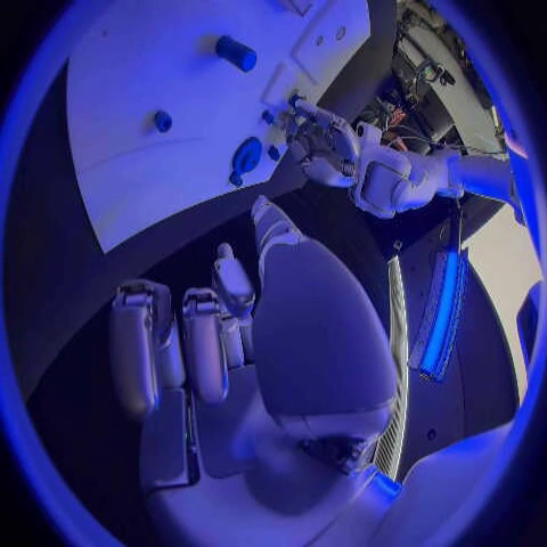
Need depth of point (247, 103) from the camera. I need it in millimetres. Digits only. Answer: 151
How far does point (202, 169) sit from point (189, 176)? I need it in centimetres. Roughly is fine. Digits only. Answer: 2
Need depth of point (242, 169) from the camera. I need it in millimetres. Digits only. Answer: 244
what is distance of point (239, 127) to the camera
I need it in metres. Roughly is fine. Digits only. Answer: 0.18
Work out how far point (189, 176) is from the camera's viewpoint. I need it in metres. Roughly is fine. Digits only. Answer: 0.18
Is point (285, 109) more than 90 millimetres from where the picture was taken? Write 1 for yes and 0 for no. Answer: 1
